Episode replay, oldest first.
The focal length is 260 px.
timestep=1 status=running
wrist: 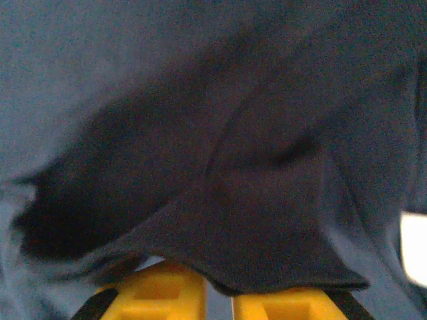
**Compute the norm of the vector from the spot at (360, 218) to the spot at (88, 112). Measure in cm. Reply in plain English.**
Estimated: 11.7 centimetres.

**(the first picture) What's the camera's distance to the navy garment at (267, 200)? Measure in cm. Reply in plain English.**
Around 9.3 centimetres.

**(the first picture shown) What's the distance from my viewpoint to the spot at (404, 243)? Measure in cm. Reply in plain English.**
Maybe 9.6 centimetres.

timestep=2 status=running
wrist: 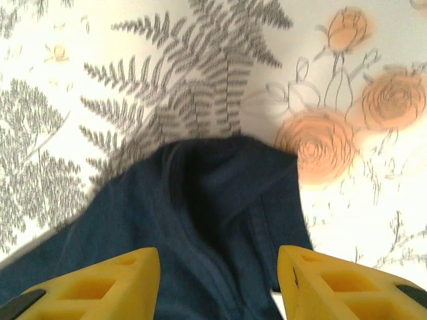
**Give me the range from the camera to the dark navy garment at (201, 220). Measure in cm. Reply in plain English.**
Roughly 14.4 centimetres from the viewpoint.

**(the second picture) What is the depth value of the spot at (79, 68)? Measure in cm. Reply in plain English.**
That's 15.6 centimetres.

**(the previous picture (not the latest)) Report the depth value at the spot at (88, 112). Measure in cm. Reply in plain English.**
Roughly 10.7 centimetres from the viewpoint.

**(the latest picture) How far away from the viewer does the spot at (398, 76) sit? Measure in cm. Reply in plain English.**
The depth is 11.9 centimetres.

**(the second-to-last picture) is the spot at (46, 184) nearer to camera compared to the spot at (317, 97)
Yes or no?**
No.

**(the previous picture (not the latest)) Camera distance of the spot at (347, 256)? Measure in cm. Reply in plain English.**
I'd say 9.7 centimetres.

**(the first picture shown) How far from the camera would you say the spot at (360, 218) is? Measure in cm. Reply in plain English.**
10.0 centimetres.

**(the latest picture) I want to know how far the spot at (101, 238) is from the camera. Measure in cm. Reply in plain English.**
The depth is 16.6 centimetres.

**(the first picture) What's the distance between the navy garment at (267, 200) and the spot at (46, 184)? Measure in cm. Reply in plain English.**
Straight line: 9.8 centimetres.

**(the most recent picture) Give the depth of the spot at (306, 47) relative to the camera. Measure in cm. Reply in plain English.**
Somewhere near 12.6 centimetres.

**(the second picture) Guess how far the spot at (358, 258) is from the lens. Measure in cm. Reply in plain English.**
Approximately 13.7 centimetres.

